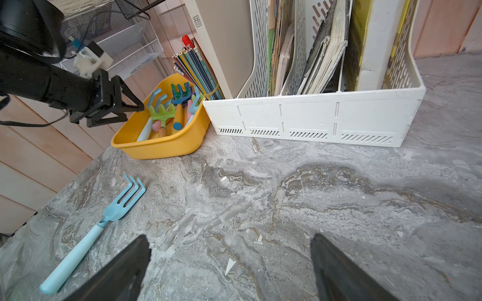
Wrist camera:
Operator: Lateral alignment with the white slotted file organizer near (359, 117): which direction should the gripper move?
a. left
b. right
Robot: b
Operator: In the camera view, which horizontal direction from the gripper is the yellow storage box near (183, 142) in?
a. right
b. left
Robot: b
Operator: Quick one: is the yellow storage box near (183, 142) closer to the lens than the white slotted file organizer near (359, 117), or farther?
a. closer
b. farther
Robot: b
